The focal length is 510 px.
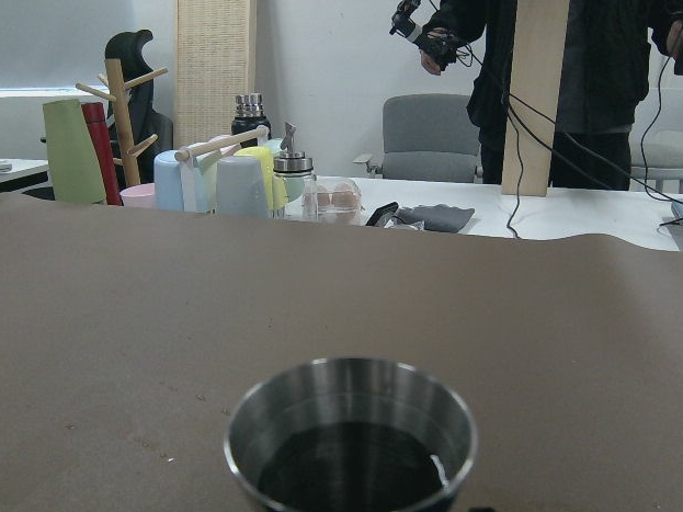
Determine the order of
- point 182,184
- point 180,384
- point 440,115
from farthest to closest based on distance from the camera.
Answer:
point 440,115
point 182,184
point 180,384

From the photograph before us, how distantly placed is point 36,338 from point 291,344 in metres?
0.182

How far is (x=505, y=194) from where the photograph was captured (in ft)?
3.617

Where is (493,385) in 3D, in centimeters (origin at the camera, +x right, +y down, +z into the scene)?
(8.9, 7.6, 29.8)

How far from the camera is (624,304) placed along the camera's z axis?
0.388 metres

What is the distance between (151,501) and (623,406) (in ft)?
0.805

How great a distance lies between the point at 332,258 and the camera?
0.493 metres

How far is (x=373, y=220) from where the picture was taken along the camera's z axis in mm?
819

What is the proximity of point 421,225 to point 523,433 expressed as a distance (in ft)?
2.043

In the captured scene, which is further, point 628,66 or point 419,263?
point 628,66

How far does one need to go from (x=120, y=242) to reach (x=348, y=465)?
0.456 m

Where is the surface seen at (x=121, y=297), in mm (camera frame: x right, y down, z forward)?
(-181, 34, 420)

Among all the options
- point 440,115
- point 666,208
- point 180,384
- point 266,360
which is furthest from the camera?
point 440,115

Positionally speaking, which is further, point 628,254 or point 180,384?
point 628,254

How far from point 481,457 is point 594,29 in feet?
4.106

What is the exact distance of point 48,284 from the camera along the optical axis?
449 mm

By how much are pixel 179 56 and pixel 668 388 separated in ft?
8.273

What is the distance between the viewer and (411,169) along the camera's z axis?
227.5 centimetres

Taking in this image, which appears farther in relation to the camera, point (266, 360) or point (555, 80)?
point (555, 80)

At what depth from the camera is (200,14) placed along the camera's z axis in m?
2.318

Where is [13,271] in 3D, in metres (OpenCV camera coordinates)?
(-0.307, 0.014, 0.478)

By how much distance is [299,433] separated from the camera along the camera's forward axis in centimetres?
16.2

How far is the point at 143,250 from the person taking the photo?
1.718 ft
